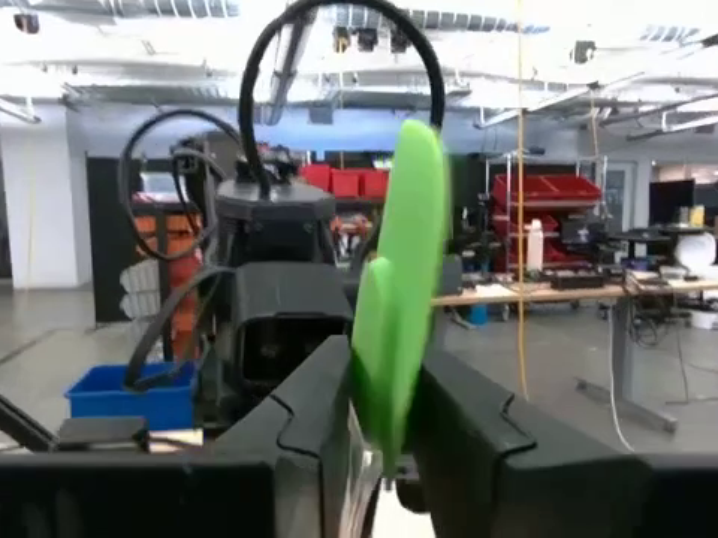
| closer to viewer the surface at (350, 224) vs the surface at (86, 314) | The surface at (350, 224) |
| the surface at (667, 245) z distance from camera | 4.17 m |
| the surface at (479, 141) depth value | 5.19 m |
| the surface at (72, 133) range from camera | 4.99 m |
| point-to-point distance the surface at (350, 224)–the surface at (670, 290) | 1.66 m |
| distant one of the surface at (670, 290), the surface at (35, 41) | The surface at (35, 41) |
